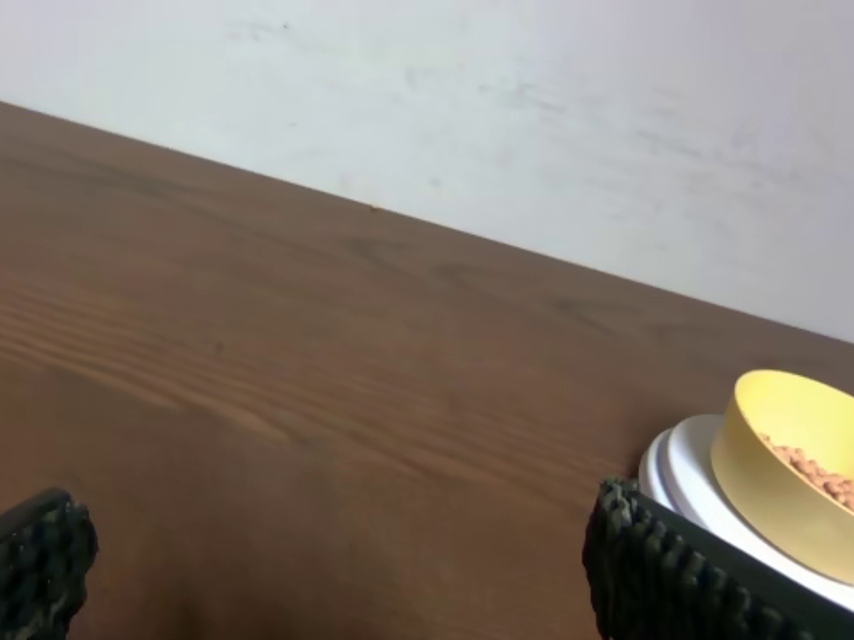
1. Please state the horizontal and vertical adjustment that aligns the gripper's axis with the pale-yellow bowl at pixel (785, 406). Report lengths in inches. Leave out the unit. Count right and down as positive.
10.2, 4.7
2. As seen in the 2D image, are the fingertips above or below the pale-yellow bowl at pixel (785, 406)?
below
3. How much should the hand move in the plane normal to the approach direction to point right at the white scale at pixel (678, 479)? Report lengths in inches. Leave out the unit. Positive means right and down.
7.2, 5.6
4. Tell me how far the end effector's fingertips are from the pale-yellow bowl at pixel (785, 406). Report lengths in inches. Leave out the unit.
14.0
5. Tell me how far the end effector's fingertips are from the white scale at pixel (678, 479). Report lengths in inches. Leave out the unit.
11.4
